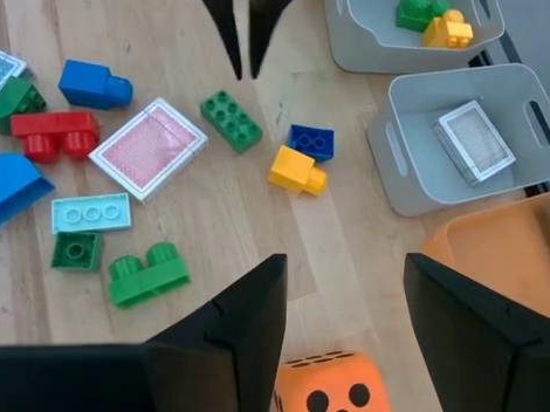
Which has less clearance from the photo's top edge, the blue block at pixel (0, 184) or the orange die at pixel (331, 382)?
A. the orange die
B. the blue block
=> B.
Suppose the photo is turned upside down. Does the orange die at pixel (331, 382) end up nearer the top than the blue block at pixel (0, 184)?
A. yes
B. no
=> A.
From the camera's view, would pushing the blue block at pixel (0, 184) on its left side make it slide toward the orange die at pixel (331, 382)?
A. no
B. yes
=> B.
If grasping right here misses the green block at pixel (221, 111), should the retry be further to the left or right in the camera view?
A. left
B. right
=> A.
Say the red block at pixel (50, 131) is blown leftward. Does it drift toward the middle or the edge of the image?
A. the edge
B. the middle
=> A.
If this picture were rotated 180 degrees, would the orange die at pixel (331, 382) end up to the right or left of the blue block at pixel (0, 184)?
A. right
B. left
=> B.
